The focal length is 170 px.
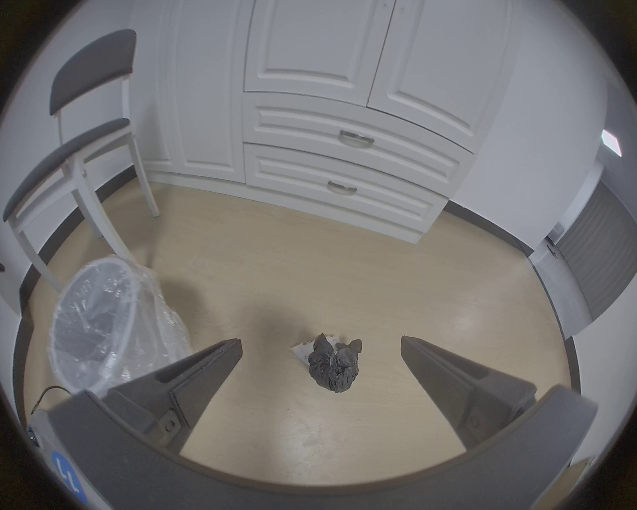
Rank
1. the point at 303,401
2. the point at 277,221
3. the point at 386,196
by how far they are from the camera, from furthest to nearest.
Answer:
the point at 277,221
the point at 386,196
the point at 303,401

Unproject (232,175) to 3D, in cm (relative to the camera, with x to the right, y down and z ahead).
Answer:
(-36.7, -34.0, 65.4)

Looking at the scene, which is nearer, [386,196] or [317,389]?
[317,389]

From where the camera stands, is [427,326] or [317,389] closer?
[317,389]

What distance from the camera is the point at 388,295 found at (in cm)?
52.4

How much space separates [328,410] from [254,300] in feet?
1.068

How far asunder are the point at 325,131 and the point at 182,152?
66.3cm

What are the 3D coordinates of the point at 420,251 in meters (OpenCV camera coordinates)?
(0.458, -0.018, 0.706)

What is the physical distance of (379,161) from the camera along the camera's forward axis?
502 millimetres

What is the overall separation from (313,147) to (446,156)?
1.442 ft

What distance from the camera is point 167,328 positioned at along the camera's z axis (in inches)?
6.83

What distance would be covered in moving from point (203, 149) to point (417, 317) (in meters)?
1.035

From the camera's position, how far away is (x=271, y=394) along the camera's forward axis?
0.302 meters

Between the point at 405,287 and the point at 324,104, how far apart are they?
2.118 ft

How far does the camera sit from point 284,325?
1.355 feet

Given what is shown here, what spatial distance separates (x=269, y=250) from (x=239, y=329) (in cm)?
27.3

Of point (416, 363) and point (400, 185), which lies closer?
point (416, 363)

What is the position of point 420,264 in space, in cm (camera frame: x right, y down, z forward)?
(42.2, 3.8, 65.0)

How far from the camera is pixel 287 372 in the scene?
340 millimetres

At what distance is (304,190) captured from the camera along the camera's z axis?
65.3cm

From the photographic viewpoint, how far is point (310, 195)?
0.663 meters

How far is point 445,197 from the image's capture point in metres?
0.527

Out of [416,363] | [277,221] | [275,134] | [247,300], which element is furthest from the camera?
[277,221]
